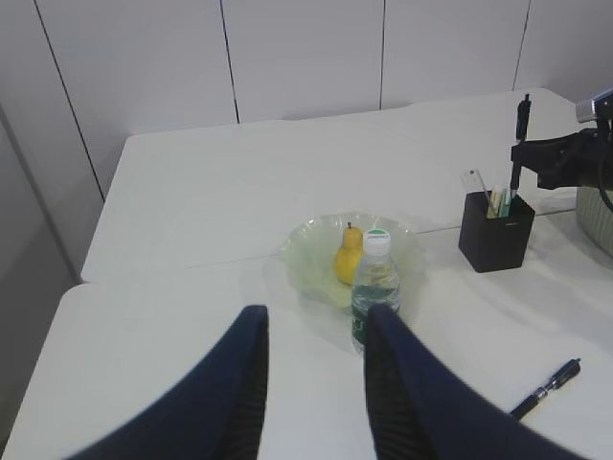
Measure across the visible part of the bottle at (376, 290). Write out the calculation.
True size ≈ 5.4 cm
Edge pixels: (352, 290), (398, 290)
Size in pixels = 398 - 352 = 46 px
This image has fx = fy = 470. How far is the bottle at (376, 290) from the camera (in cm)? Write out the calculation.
Distance = focal length * true size / size in pixels = 470 * 5.4 / 46 = 55.2 cm
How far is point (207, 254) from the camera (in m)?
0.81
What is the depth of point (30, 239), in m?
1.27
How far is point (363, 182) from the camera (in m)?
0.99
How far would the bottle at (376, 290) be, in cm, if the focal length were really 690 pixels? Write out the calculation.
Distance = focal length * true size / size in pixels = 690 * 5.4 / 46 = 81.0 cm
